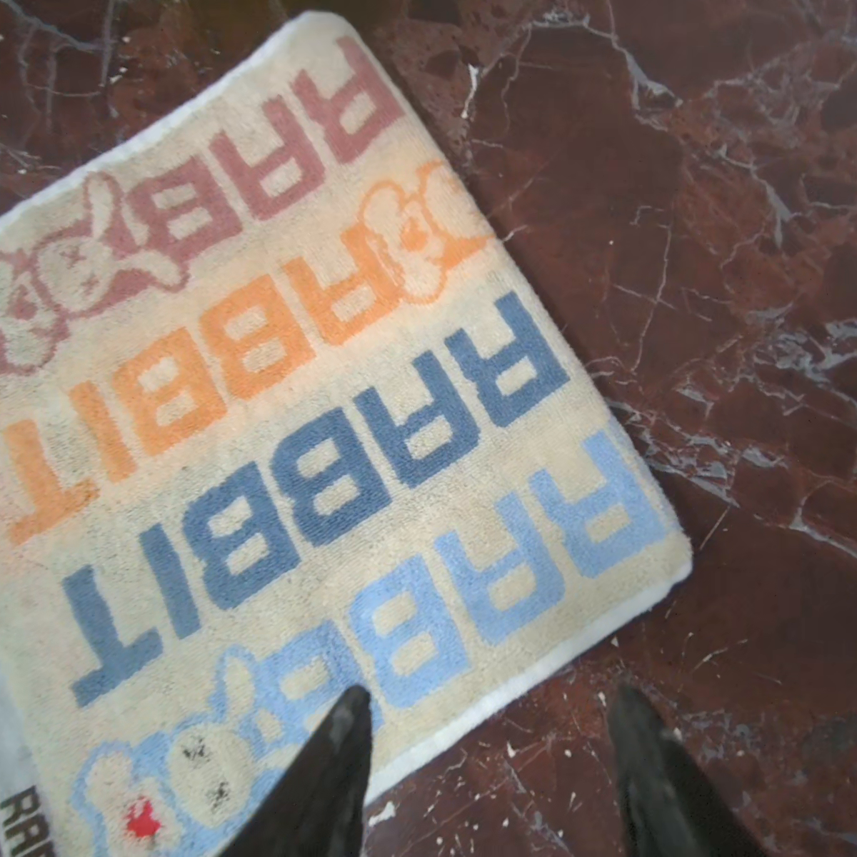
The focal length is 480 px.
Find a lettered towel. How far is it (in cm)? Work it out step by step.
Position in the image: (258, 465)
Opposite edges: (40, 193), (398, 779)
Size in pixels = sqrt((398 - 40)**2 + (779 - 193)**2) = 687 px
Real size ~ 26.9 cm
Distance from the camera = focal length * real size / size in pixels = 480 * 26.9 / 687 = 18.8 cm
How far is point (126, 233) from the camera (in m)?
0.21
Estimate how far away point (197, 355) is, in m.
0.20
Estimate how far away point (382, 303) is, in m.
0.20
